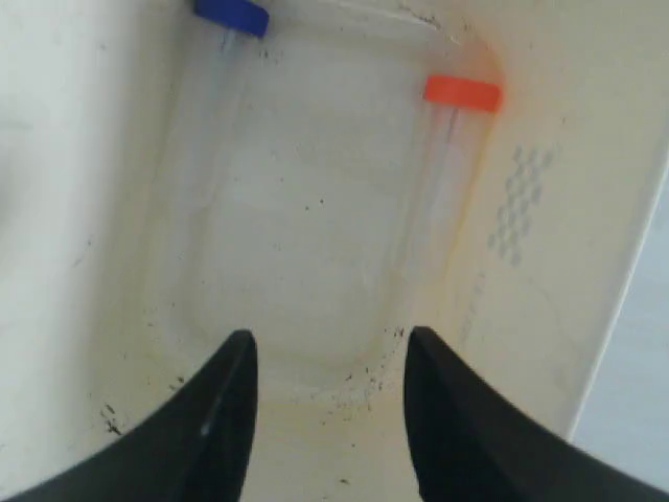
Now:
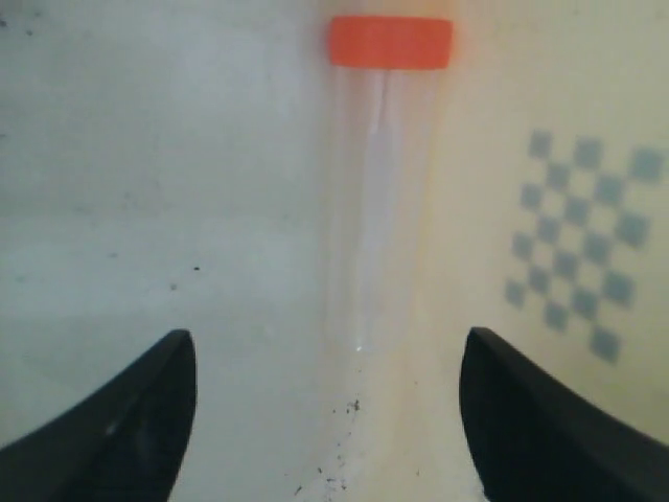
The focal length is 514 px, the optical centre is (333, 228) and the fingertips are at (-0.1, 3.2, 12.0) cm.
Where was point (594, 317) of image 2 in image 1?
[515, 244]
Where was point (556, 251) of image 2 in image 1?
[510, 212]
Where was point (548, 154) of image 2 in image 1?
[519, 158]
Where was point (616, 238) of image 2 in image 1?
[530, 200]
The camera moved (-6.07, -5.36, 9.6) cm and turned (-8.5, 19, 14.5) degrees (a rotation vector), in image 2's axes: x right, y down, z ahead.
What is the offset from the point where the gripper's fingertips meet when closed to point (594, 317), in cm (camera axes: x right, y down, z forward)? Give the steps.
Match in image 1: (515, 244)
Lens distortion: small
Corrected for the turn = (515, 244) rotated by (8.5, -19, -14.5) degrees = (329, 146)
Shift in x = 329 − 594 = -265 px
Pixels from centre = 329 − 333 = -4 px
Depth = (focal length × move right − pixels from centre × move ahead) ÷ shift = (514 × (-6.07) − (-4) × 9.6) ÷ (-265) = (-3119.98 − (-38.4)) ÷ (-265) = -3081.58 ÷ (-265) = 11.6 cm
Right of the camera = (x − centre x) × depth ÷ focal length = (594 − 333) × 11.6 ÷ 514 = 5.9 cm
Down from the camera = (y − centre y) × depth ÷ focal length = (317 − 228) × 11.6 ÷ 514 = 2.0 cm
Offset = (right, down, depth) − fingertips = (5.9, 2.0, 11.6) − (-0.1, 3.2, 12.0) = (6.0, -1.2, -0.4) cm
Would closing now pinch that exact spot? no
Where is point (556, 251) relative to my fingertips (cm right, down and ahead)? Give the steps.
Match in image 1: (510, 212)
Lens distortion: small
Corrected for the turn = (510, 212) rotated by (8.5, -19, -14.5) degrees = (317, 116)
Shift in x = 317 − 556 = -239 px
Pixels from centre = 317 − 333 = -16 px
Depth = (focal length × move right − pixels from centre × move ahead) ÷ shift = (514 × (-6.07) − (-16) × 9.6) ÷ (-239) = (-3119.98 − (-153.6)) ÷ (-239) = -2966.38 ÷ (-239) = 12.4 cm
Right of the camera = (x − centre x) × depth ÷ focal length = (556 − 333) × 12.4 ÷ 514 = 5.4 cm
Down from the camera = (y − centre y) × depth ÷ focal length = (251 − 228) × 12.4 ÷ 514 = 0.6 cm
Offset = (right, down, depth) − fingertips = (5.4, 0.6, 12.4) − (-0.1, 3.2, 12.0) = (5.5, -2.6, 0.4) cm
Would closing now pinch that exact spot? no
